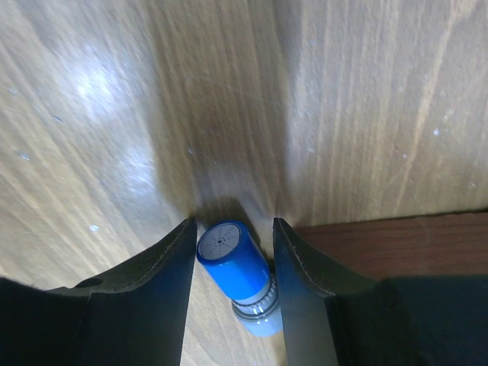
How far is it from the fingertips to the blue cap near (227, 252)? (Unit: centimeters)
1.6

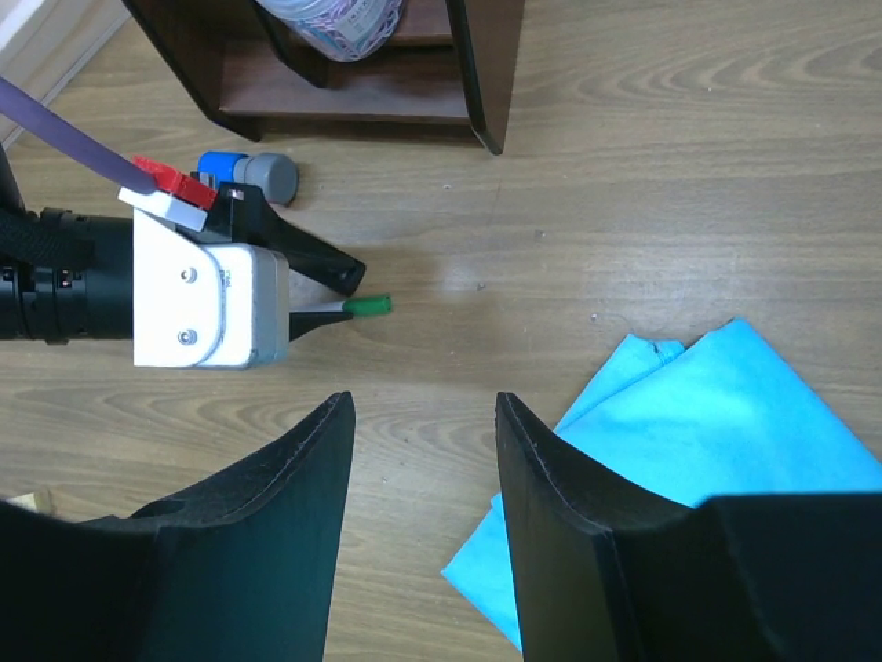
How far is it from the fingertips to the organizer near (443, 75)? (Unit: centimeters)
22.1

